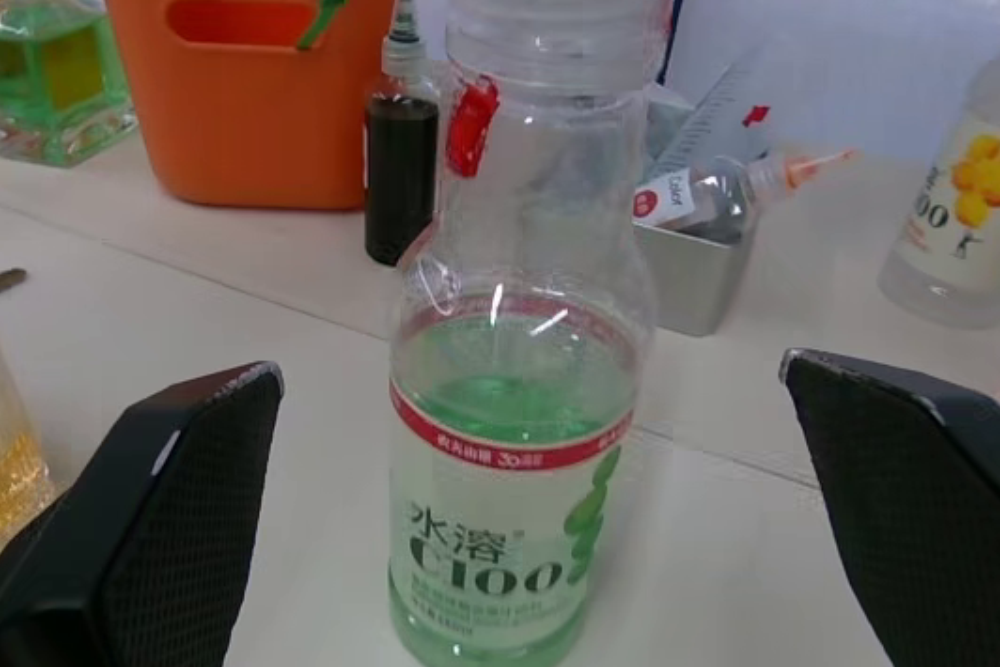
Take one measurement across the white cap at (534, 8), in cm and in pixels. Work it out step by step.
Real size ≈ 3.7 cm
Edges: (449, 0), (663, 21)
Apparent size = √((663 − 449)² + (21 − 0)²) = 215 px
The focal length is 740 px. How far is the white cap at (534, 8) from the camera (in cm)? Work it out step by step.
Depth = focal length × real size ÷ apparent size = 740 × 3.7 ÷ 215 = 12.7 cm
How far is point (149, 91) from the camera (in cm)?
39.3
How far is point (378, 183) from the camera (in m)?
0.376
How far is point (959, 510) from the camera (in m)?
0.067
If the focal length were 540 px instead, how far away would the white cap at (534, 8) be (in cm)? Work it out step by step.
Depth = focal length × real size ÷ apparent size = 540 × 3.7 ÷ 215 = 9.3 cm
